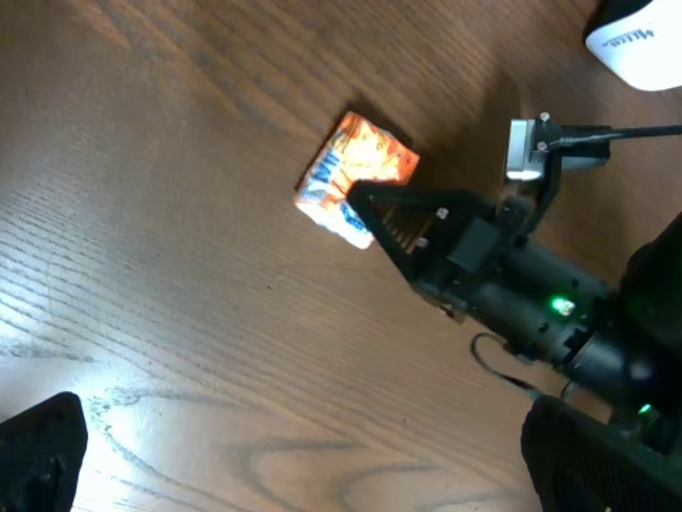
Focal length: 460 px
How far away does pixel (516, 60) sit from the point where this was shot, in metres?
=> 0.353 m.
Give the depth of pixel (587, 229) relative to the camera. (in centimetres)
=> 42.1 cm.
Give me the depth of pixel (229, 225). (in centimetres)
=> 29.9 cm.
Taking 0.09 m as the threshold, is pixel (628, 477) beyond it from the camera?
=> No.
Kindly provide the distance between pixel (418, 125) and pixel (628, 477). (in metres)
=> 0.293 m.
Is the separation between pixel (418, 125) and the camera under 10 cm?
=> No.
